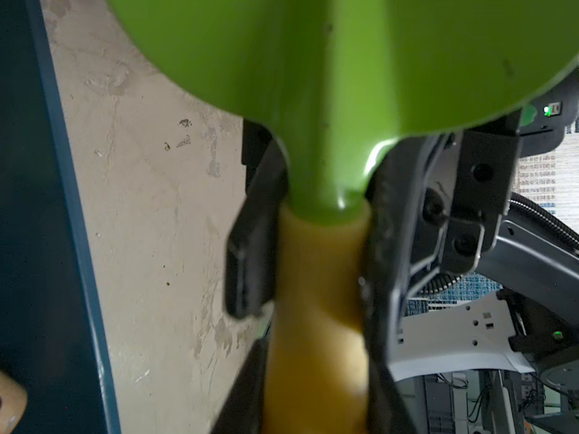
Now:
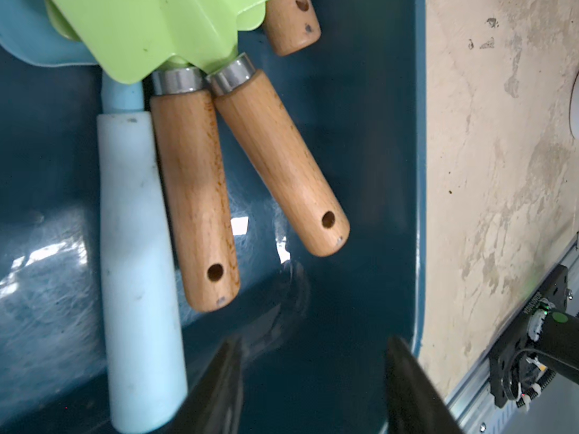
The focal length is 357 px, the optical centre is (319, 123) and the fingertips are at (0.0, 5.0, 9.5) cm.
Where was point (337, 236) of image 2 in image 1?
[7, 418]
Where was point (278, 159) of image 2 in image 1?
out of view
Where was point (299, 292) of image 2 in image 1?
out of view
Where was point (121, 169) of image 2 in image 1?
out of view
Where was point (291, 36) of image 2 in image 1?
out of view
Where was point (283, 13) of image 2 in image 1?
out of view
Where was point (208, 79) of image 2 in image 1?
out of view
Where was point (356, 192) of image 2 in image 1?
[36, 351]
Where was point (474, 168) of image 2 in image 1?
[189, 252]
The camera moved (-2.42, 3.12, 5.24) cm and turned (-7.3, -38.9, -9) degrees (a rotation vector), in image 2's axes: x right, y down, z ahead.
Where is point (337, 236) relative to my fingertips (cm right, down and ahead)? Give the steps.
In image 1: (7, 418)
Lens distortion: small
With the camera's turn undone = (7, 418) rotated by (7.3, 38.9, 9) degrees = (289, 267)
Disparity in x = 289 − 337 = -48 px
Pixels from centre = 289 − 319 = -30 px
Depth = (focal length × move right − pixels from centre × move ahead) / disparity = (357 × (-2.42) − (-30) × 5.24) / (-48) = (-863.94 − (-157.2)) / (-48) = -706.74 / (-48) = 14.7 cm
Right of the camera ≈ 0.7 cm
Down from the camera ≈ 4.4 cm
Offset = (right, down, depth) − fingertips = (0.7, 4.4, 14.7) − (0.0, 5.0, 9.5) = (0.7, -0.6, 5.2) cm
Would the fingertips close on that exact spot? no
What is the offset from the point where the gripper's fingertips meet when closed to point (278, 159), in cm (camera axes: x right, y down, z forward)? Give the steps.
In image 1: out of view, so can't triangulate
Depth by eye ≈ 14.2 cm
Right of the camera = (x − centre x) × depth / focal length = (278 − 319) × 14.2 / 357 = -1.6 cm
Down from the camera = (y − centre y) × depth / focal length = (159 − 123) × 14.2 / 357 = 1.4 cm
Offset = (right, down, depth) − fingertips = (-1.6, 1.4, 14.2) − (0.0, 5.0, 9.5) = (-1.6, -3.6, 4.7) cm
Would the fingertips close on that exact spot? no
